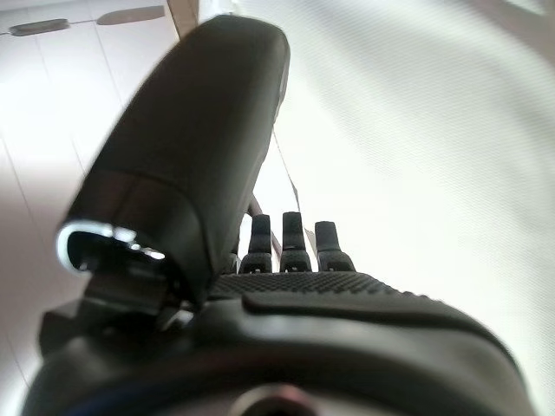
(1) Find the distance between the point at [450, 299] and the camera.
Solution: Approx. 35 centimetres
